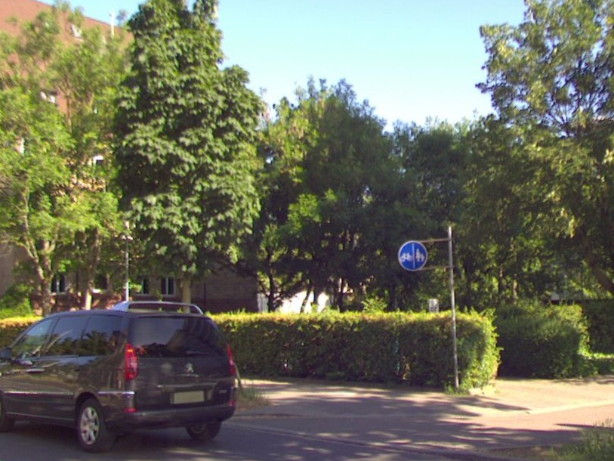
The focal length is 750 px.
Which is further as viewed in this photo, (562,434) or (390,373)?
(390,373)

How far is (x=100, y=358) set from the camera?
9.22m

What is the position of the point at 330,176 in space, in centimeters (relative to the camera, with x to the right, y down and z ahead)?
(118, -251, 3672)

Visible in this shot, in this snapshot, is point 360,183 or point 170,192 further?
point 360,183

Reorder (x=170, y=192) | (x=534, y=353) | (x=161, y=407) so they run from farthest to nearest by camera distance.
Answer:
1. (x=534, y=353)
2. (x=170, y=192)
3. (x=161, y=407)

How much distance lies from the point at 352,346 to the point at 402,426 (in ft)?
18.3

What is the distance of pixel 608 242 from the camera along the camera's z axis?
105 ft

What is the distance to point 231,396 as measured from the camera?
8.67 m

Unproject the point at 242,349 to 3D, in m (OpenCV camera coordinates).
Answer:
(-0.75, 1.36, 8.87)

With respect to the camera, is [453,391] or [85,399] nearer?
[85,399]

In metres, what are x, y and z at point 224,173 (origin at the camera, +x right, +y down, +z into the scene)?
(-1.60, -1.08, 15.40)

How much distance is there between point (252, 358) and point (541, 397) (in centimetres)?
900

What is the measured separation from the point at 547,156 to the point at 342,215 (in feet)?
40.9

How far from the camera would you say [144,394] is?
8.37 metres

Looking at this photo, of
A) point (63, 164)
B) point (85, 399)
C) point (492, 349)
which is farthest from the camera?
point (63, 164)

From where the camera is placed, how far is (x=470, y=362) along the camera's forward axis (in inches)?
584

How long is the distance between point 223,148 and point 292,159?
2170cm

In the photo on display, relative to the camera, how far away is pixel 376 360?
54.0ft

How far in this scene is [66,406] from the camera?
959 centimetres

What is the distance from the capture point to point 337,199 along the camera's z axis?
1394 inches

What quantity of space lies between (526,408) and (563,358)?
5939mm

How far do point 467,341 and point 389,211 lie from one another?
22123 millimetres

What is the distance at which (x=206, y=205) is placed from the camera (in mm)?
14199
